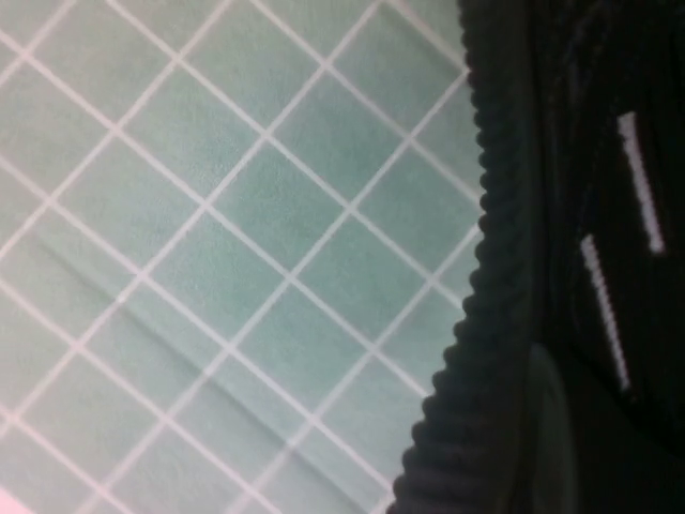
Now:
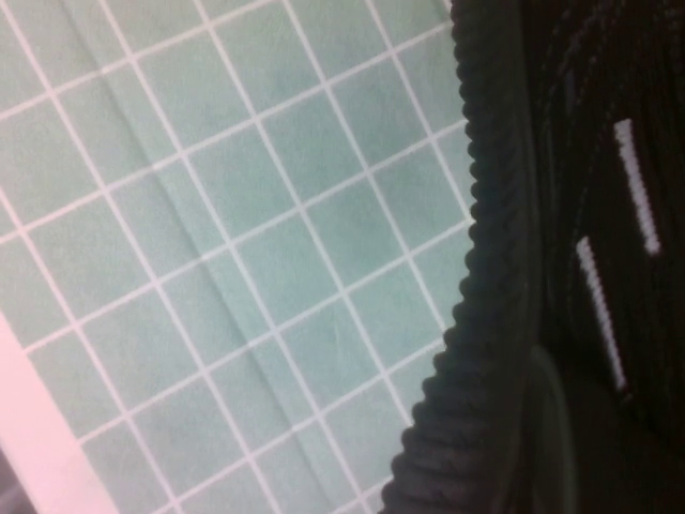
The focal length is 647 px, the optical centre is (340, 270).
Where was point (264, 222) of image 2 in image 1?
[342, 372]
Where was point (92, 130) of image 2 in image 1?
[132, 360]
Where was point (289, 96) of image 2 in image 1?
[316, 233]
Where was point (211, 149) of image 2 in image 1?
[257, 325]
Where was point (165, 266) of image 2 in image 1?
[258, 465]
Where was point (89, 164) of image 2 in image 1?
[142, 396]
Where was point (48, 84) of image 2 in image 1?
[72, 333]
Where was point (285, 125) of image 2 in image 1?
[323, 264]
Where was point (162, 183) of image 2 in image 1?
[221, 383]
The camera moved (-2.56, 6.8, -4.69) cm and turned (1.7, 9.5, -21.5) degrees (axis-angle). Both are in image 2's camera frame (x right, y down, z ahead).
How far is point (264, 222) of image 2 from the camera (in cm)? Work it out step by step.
In image 1: (342, 372)
Lens distortion: small
Without the rotation = (342, 372) rotated by (-1.7, -9.5, 21.5) degrees = (194, 367)
Shift in y = 367 - 222 = 145 px
Pixels from centre = 367 - 270 = 97 px
Depth = (focal length * move down - pixels from centre * move ahead) / shift = (647 * 6.8 - 97 * (-4.69)) / 145 = (4399.6 - (-454.93)) / 145 = 4854.53 / 145 = 33.5 cm
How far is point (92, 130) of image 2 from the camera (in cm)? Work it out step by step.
In image 1: (132, 360)
Lens distortion: small
Without the rotation = (132, 360) rotated by (-1.7, -9.5, 21.5) degrees = (-17, 277)
Shift in y = 277 - 130 = 147 px
Pixels from centre = 277 - 270 = 7 px
Depth = (focal length * move down - pixels from centre * move ahead) / shift = (647 * 6.8 - 7 * (-4.69)) / 147 = (4399.6 - (-32.83)) / 147 = 4432.43 / 147 = 30.2 cm
